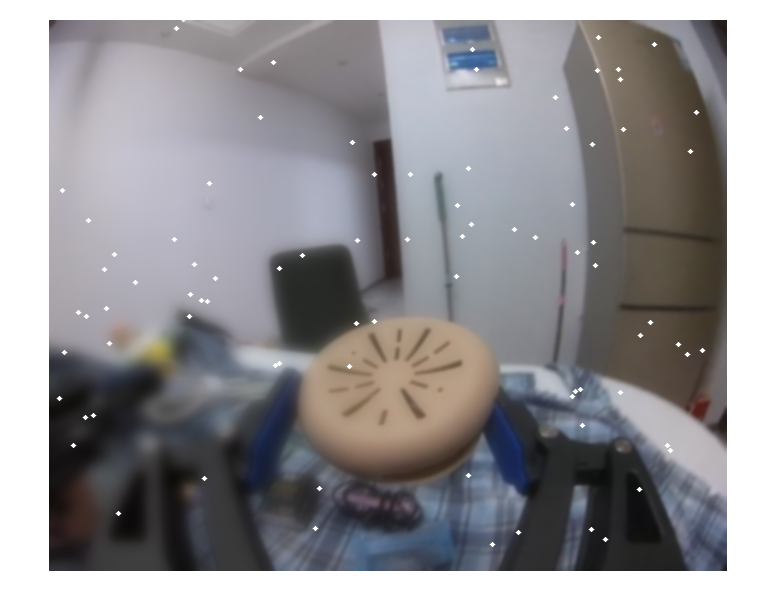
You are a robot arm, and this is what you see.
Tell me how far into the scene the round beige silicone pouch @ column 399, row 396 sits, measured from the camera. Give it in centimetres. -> 10 centimetres
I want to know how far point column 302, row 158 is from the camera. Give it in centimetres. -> 254 centimetres
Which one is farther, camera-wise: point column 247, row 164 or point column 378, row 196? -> point column 378, row 196
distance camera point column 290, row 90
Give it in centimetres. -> 221 centimetres
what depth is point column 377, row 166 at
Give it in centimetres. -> 405 centimetres
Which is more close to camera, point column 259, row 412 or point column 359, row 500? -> point column 259, row 412
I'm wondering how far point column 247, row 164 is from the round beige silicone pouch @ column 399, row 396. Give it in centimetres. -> 238 centimetres
